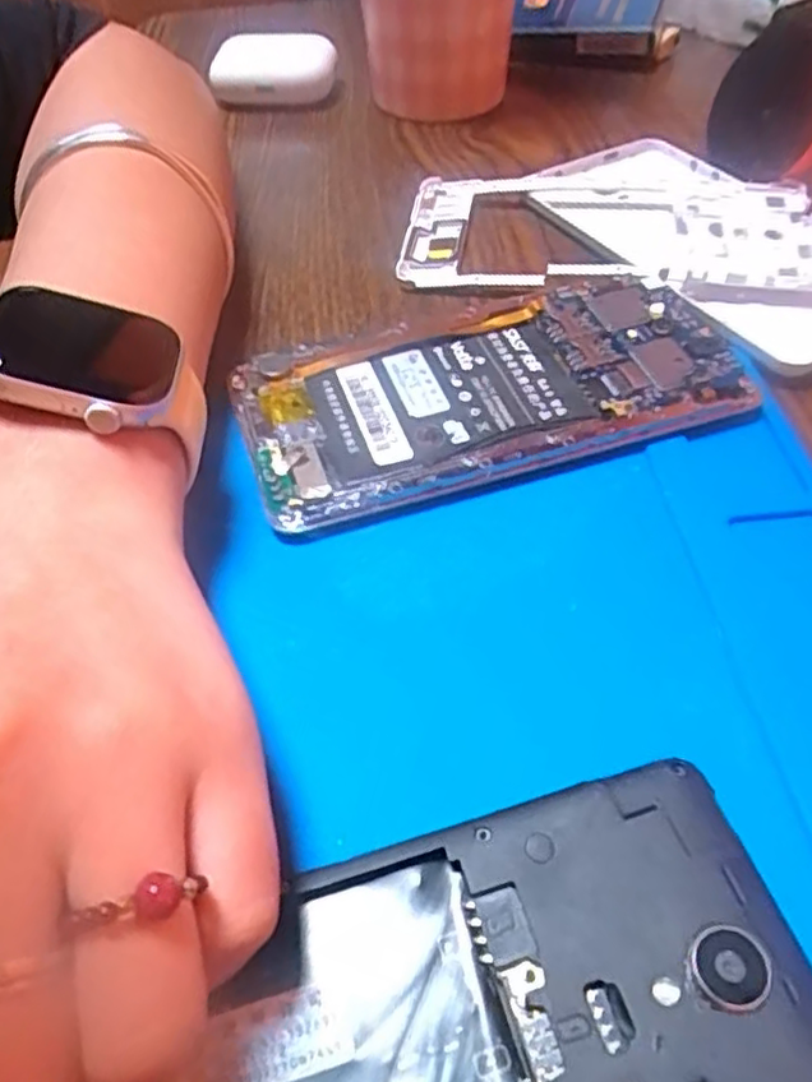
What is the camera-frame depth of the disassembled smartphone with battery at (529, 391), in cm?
23.2
